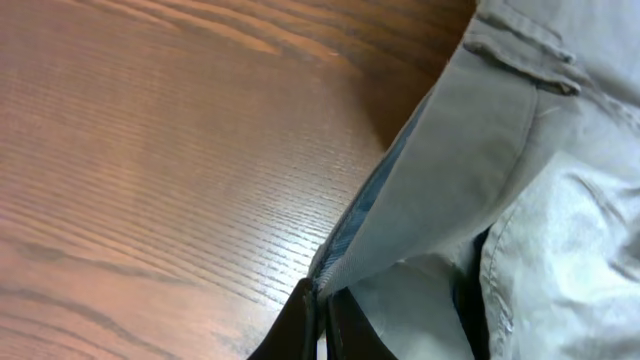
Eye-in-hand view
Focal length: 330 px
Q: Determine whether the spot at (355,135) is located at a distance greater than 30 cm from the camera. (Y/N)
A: N
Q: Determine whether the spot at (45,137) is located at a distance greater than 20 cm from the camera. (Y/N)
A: Y
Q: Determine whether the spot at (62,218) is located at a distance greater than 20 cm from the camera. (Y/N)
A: Y
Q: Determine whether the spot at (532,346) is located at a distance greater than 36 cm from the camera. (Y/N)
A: N
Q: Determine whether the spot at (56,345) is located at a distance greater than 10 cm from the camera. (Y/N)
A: Y
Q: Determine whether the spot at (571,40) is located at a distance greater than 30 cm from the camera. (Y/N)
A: N
